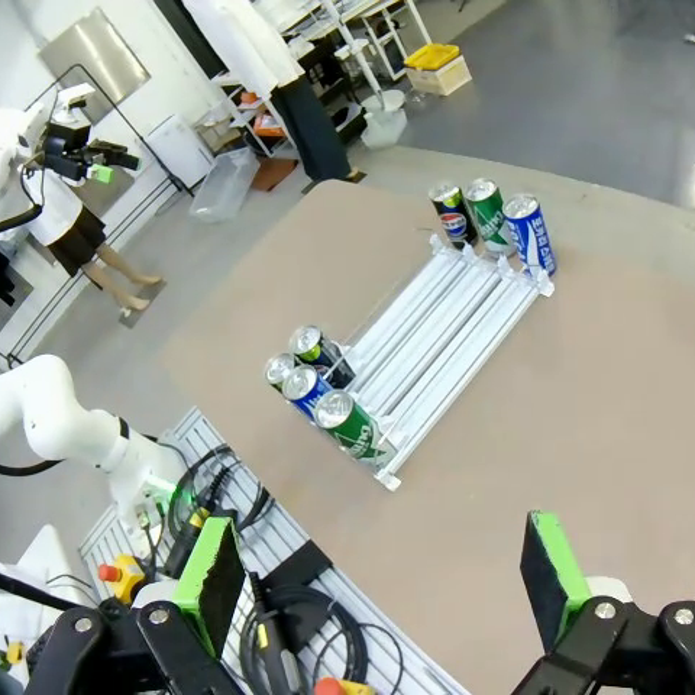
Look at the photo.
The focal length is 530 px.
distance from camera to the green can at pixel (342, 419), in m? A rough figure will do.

approximately 0.61 m

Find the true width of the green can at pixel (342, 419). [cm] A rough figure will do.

approximately 5 cm

